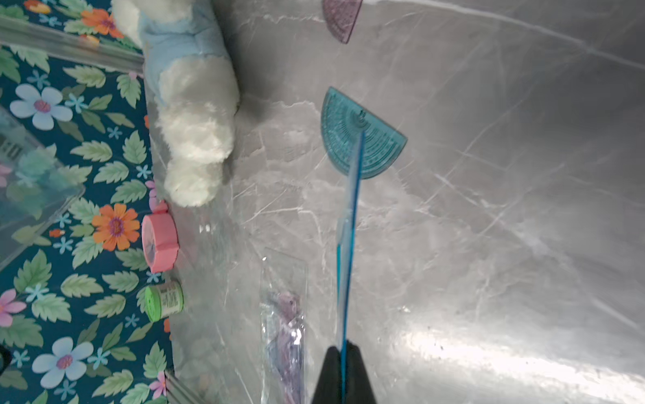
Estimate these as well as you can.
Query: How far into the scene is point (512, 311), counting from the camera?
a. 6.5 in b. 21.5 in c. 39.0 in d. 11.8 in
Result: a. 6.5 in
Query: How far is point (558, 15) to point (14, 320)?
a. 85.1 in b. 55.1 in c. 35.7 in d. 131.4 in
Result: c. 35.7 in
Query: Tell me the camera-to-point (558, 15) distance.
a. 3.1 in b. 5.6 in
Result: b. 5.6 in
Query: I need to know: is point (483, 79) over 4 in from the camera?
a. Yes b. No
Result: a. Yes
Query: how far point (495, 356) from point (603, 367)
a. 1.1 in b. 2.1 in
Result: b. 2.1 in
